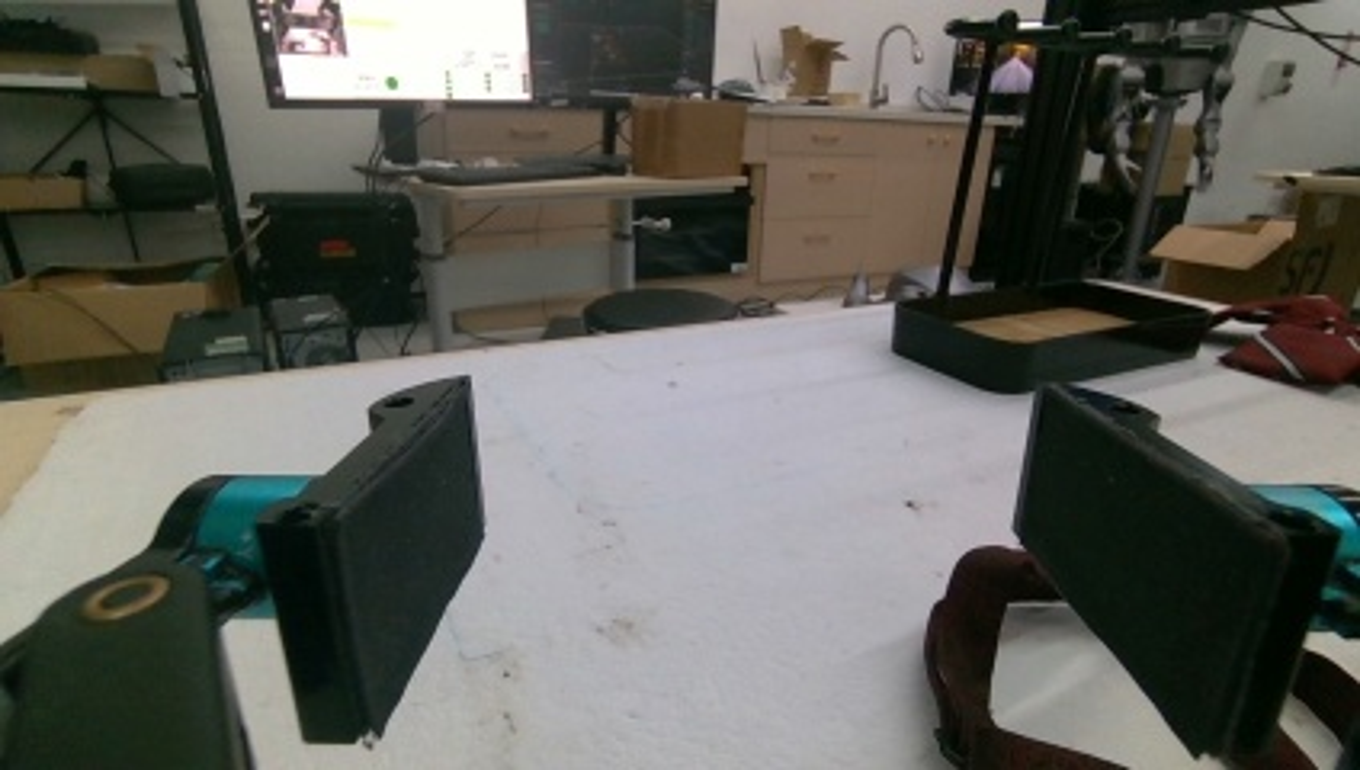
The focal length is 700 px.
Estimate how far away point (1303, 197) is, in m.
1.769
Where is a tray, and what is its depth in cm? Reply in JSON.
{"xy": [1047, 344], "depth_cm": 37.4}
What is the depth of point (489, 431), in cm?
32.2
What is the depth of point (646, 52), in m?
1.868
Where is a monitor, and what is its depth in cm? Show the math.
Location: (351, 52)
Edges: (261, 52), (527, 52)
Size in pixels = 527 - 261 = 266 px
Actual size: about 57.8 cm
Distance from the camera = focal length * actual size / size in pixels = 700 * 57.8 / 266 = 152.1 cm
